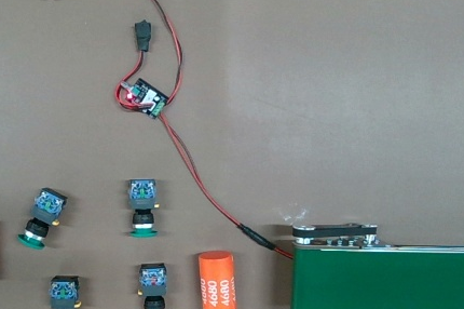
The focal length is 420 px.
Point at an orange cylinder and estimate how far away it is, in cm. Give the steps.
Pixel: (217, 280)
Edge pixels: (201, 285), (233, 283)
Size in pixels = sqrt((233 - 201)**2 + (285 - 283)**2) = 32 px
True size ~ 4.3 cm
Depth = focal length * true size / size in pixels = 420 * 4.3 / 32 = 56.4 cm
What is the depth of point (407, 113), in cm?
58.5
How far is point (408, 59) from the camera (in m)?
0.579
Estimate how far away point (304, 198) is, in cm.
59.2
